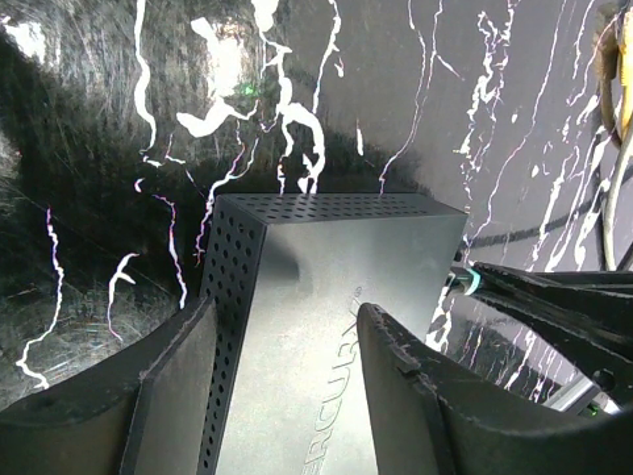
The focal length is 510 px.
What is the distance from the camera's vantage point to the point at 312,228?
0.142 m

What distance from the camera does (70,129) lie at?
0.115 meters

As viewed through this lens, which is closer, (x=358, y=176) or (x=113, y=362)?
(x=113, y=362)

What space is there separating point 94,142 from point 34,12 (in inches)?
1.16

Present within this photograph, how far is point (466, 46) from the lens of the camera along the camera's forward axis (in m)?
0.200

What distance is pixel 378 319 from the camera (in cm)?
12.9

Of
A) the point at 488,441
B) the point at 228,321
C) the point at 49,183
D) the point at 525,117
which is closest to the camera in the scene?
the point at 488,441

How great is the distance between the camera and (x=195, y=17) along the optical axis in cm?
12.5

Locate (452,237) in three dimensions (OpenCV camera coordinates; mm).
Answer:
(51, 0, 195)

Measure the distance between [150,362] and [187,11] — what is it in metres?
0.083

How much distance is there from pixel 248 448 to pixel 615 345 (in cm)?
14.4

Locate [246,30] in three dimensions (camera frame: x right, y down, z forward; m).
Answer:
(-0.018, -0.054, 0.135)

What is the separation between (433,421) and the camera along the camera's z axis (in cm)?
7.4

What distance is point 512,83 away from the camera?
0.761 ft

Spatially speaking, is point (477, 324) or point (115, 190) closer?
point (115, 190)

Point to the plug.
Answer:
[466, 280]

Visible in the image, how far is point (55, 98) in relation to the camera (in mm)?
110

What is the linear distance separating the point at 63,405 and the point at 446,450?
5.3 centimetres
